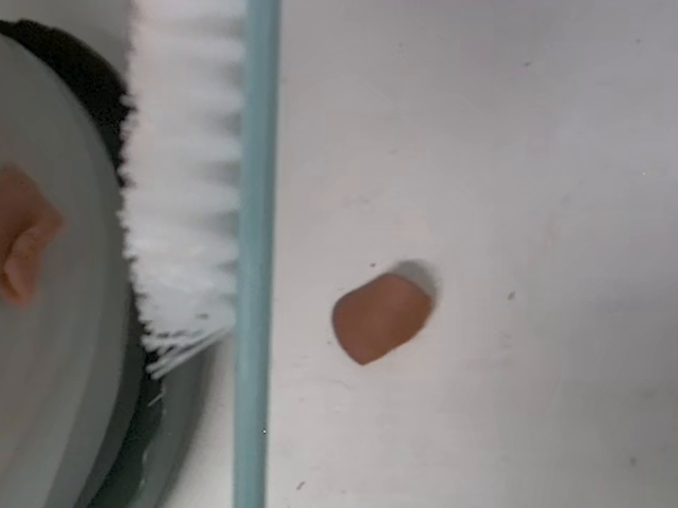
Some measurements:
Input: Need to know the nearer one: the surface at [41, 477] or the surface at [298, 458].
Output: The surface at [41, 477]
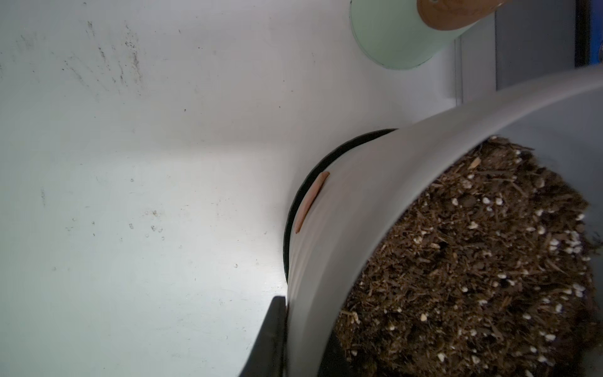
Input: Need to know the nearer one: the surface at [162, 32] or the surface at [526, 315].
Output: The surface at [526, 315]
